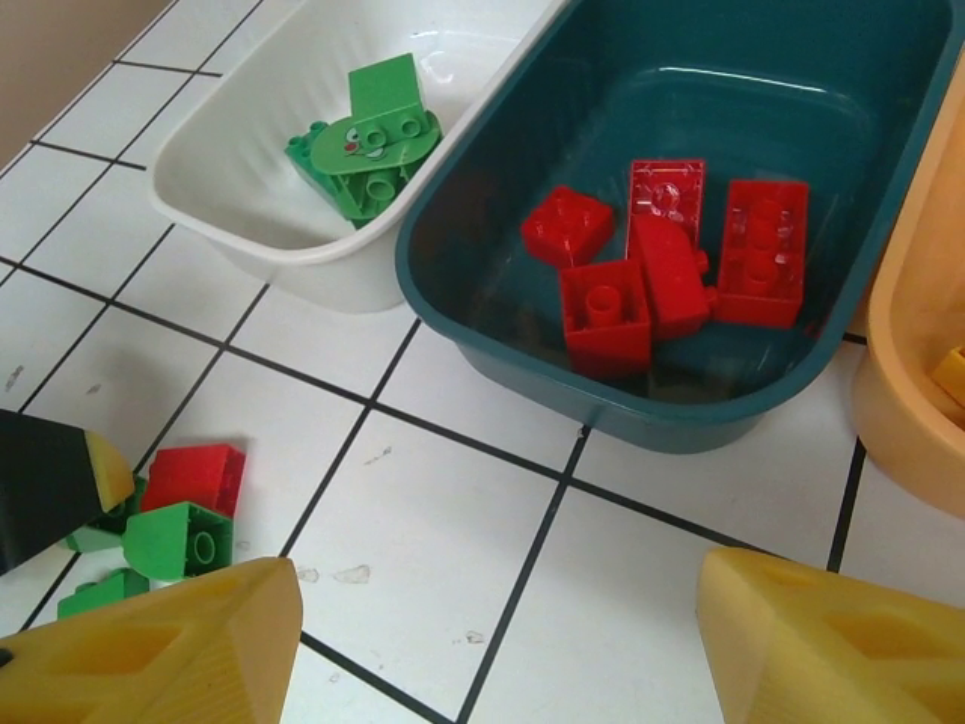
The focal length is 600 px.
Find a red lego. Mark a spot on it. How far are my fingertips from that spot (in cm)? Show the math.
Where the fingertips would meet: at (495, 588), depth ≈ 9.3 cm
Red lego: at (567, 230), depth ≈ 27.9 cm
Forward = object depth − fingertip depth = 27.9 − 9.3 = 18.6 cm
Right of the fingertips ≈ 3.8 cm
Down from the fingertips ≈ -9.9 cm
Straight-line distance = √(forward² + right² + down²) = √(18.6² + 3.8² + (-9.9)²) = 21.4 cm
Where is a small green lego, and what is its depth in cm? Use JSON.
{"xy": [178, 542], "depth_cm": 23.6}
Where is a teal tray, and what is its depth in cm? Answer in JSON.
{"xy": [816, 91], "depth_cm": 30.3}
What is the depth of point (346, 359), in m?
0.30
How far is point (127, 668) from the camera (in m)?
0.07
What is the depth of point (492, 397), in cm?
27.1
